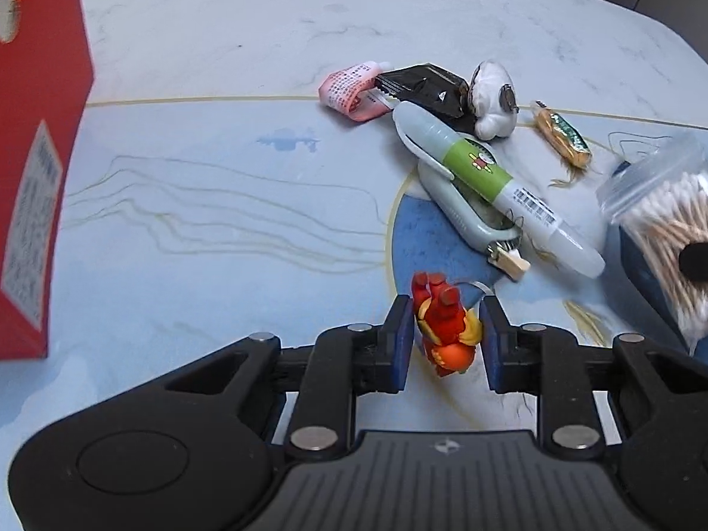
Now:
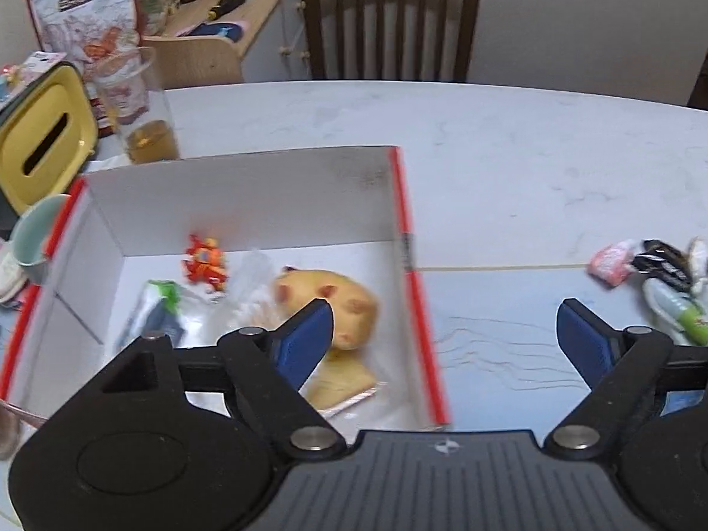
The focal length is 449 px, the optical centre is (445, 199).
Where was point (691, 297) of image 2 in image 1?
[476, 139]
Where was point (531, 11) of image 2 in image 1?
out of view
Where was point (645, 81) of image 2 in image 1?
out of view
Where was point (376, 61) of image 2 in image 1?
out of view
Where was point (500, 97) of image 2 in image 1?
out of view
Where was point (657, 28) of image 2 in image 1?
out of view
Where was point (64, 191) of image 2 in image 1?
out of view
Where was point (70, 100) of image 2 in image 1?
out of view
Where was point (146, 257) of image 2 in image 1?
out of view
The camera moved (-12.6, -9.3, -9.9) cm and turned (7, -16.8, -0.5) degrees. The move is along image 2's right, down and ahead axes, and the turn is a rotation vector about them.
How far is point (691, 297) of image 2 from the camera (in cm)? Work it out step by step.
Match in image 1: (476, 139)
Lens distortion: too large to triangulate
Depth by eye ≈ 35.6 cm
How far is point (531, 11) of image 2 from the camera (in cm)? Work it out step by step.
Match in image 1: out of view, so can't triangulate
Depth by eye ≈ 117.3 cm
